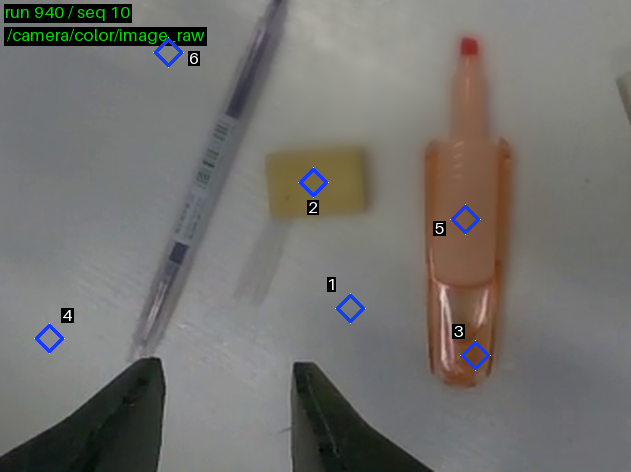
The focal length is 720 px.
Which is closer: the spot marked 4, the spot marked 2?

the spot marked 2

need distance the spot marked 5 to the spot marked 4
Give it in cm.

~16.7 centimeters

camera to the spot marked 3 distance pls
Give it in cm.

~24.4 centimeters

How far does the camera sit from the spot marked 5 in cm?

~23.7 centimeters

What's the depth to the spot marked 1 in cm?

~25.9 centimeters

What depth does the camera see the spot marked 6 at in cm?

~25.6 centimeters

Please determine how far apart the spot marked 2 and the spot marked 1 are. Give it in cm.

~4.8 centimeters

